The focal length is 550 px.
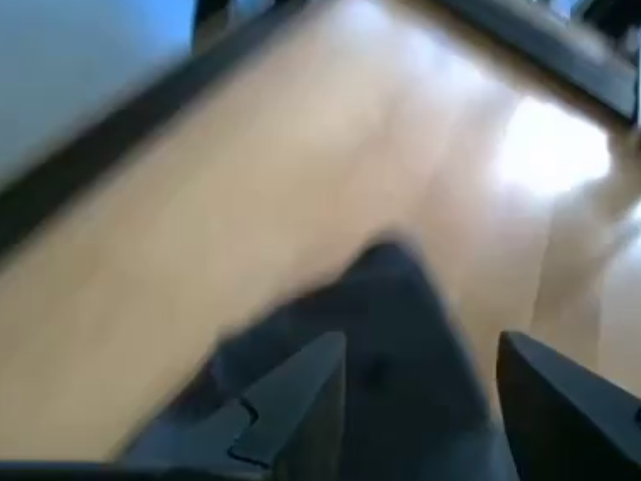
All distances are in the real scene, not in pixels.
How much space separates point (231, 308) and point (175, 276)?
31 mm

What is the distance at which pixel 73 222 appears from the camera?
0.272 meters

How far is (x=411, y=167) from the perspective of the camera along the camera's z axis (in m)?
0.389

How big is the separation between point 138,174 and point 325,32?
236mm

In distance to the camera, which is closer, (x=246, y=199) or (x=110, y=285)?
(x=110, y=285)

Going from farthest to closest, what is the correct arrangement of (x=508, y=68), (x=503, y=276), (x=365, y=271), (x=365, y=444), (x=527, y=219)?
(x=508, y=68), (x=527, y=219), (x=503, y=276), (x=365, y=271), (x=365, y=444)

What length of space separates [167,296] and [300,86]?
0.206m

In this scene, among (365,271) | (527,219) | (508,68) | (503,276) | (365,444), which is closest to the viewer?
(365,444)

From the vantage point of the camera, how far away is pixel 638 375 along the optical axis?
33.2 cm

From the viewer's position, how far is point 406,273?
0.316 m

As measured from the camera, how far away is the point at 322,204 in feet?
1.101

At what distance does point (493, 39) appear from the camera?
56.0 centimetres

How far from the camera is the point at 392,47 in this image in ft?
1.599

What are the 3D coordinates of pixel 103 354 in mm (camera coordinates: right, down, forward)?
(-91, 48, 237)

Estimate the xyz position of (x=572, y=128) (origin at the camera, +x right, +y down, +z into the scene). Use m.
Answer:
(0.247, -0.110, 0.512)

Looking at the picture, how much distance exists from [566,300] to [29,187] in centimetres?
32.0

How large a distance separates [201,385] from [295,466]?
0.189 m

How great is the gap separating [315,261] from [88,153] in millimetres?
130

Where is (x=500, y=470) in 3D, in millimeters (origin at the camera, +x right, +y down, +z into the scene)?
(88, 113, 255)

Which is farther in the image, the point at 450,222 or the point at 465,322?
the point at 450,222

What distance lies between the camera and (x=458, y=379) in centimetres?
28.1

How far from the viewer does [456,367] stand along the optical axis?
0.286 m

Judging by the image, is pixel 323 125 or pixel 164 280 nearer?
pixel 164 280
